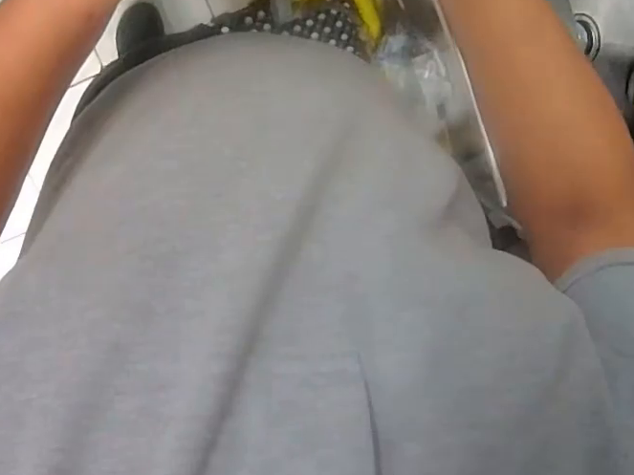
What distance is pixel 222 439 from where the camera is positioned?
192 millimetres

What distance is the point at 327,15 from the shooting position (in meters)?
1.41

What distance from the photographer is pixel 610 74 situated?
3.881 ft

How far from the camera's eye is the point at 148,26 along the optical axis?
1.31 m

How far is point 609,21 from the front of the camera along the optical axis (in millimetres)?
1103

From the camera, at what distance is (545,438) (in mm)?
207

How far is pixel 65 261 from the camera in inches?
9.15
